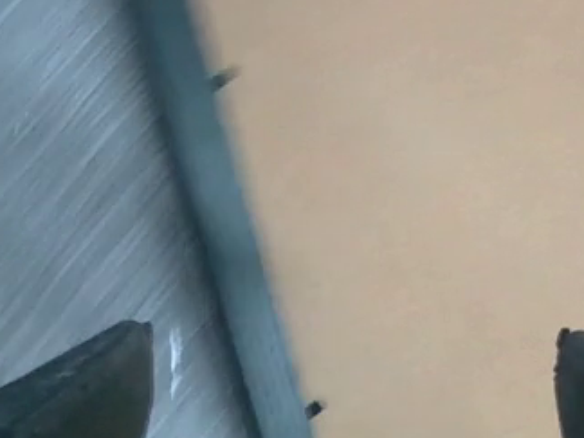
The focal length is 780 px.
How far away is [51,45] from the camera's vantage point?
262mm

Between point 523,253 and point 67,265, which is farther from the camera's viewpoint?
point 523,253

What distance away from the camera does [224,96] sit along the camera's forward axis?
0.265 meters

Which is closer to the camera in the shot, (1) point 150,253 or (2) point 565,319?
(1) point 150,253

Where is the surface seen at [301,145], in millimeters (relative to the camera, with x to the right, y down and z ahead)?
(4, -25, 268)

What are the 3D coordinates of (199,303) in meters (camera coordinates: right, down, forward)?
(-0.032, 0.030, 0.276)

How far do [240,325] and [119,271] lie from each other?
0.045 m

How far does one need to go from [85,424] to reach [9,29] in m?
0.183

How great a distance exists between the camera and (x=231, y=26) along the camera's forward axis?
264 mm

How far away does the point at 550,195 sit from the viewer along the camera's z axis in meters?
0.295

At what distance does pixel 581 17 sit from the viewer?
298mm

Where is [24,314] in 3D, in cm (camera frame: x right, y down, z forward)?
(-8.6, 3.1, 26.1)

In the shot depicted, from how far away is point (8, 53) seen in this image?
0.259 meters

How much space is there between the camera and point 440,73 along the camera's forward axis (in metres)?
0.282

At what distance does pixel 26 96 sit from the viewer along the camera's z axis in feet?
0.855

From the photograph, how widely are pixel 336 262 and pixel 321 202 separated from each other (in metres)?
0.021

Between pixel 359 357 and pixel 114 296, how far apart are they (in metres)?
0.087

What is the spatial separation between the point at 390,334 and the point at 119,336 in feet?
0.522

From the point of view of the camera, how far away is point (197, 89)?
268 millimetres

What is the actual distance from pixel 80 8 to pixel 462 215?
0.150 m

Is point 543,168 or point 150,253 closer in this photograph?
point 150,253
